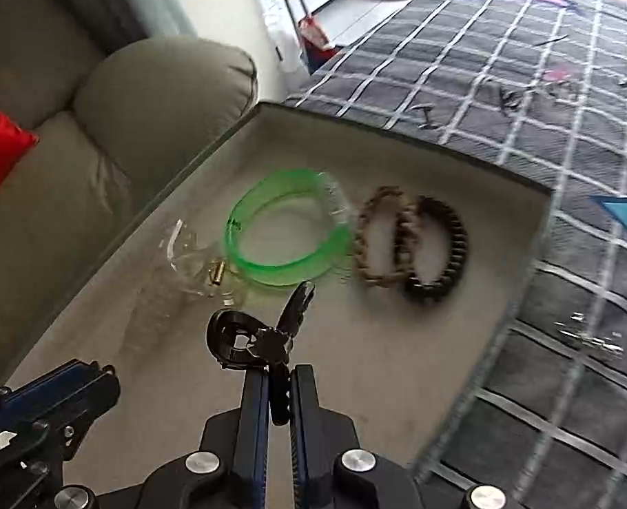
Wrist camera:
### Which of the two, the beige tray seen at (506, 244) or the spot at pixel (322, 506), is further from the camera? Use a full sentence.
In this photo, of the beige tray seen at (506, 244) and the spot at pixel (322, 506), the more distant one is the beige tray seen at (506, 244).

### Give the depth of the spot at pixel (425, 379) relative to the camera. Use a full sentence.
The depth of the spot at pixel (425, 379) is 7.2 inches.

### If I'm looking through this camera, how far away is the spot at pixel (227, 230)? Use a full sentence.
From the viewpoint of this photo, the spot at pixel (227, 230) is 9.8 inches away.

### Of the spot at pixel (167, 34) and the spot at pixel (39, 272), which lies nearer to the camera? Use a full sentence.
For the spot at pixel (167, 34) versus the spot at pixel (39, 272), closer to the camera is the spot at pixel (39, 272).

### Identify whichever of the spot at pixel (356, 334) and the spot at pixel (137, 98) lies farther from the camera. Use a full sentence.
Measured from the camera, the farther of the spot at pixel (356, 334) and the spot at pixel (137, 98) is the spot at pixel (137, 98).

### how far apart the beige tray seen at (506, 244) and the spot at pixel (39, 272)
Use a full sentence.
A string stretched from the beige tray seen at (506, 244) to the spot at pixel (39, 272) would measure 20.9 inches.

